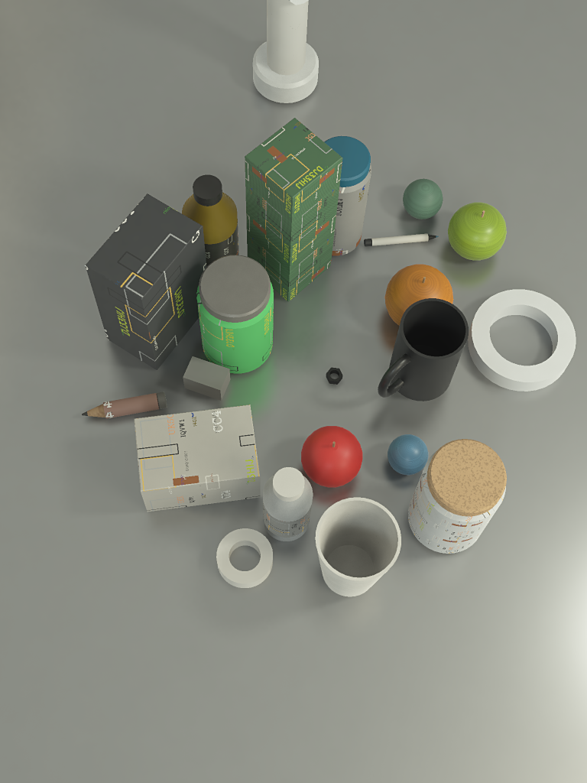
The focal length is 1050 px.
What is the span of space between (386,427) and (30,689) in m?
0.451

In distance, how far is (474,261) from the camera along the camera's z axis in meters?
1.232

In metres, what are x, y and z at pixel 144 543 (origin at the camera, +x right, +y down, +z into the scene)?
(-0.154, 0.156, 1.084)

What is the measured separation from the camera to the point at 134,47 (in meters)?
1.348

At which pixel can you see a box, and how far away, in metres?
[197, 458], 1.051 metres

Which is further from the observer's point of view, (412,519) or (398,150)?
(398,150)

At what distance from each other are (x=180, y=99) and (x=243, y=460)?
51.6cm

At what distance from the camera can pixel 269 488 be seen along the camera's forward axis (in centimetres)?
101.3

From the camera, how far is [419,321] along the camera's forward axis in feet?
3.703

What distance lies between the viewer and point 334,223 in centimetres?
114.0

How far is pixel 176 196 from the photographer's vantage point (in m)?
1.258

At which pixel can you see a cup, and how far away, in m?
[356, 544], 1.082 m

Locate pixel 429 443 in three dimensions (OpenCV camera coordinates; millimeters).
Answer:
(147, 56, 1137)

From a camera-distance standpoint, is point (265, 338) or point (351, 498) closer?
point (351, 498)

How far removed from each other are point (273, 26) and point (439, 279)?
0.362 meters

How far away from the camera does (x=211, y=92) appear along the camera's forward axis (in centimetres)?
132.2

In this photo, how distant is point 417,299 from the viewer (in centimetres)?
113.5

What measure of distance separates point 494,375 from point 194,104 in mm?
509

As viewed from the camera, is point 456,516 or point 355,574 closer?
point 456,516
